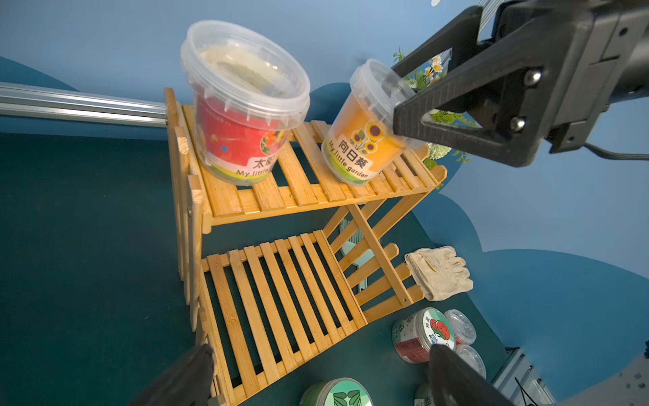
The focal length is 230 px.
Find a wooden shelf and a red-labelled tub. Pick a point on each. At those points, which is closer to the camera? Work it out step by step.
Wooden shelf: at (280, 291), depth ~ 39.7 cm
Red-labelled tub: at (242, 116), depth ~ 11.2 cm
Comparison: 11.2 < 39.7
Answer: red-labelled tub
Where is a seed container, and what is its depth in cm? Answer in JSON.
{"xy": [365, 140], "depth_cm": 15.7}
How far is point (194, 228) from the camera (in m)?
0.144
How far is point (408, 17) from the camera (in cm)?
51.7
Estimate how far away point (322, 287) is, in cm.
45.0
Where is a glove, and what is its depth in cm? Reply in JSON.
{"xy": [439, 272], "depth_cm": 62.9}
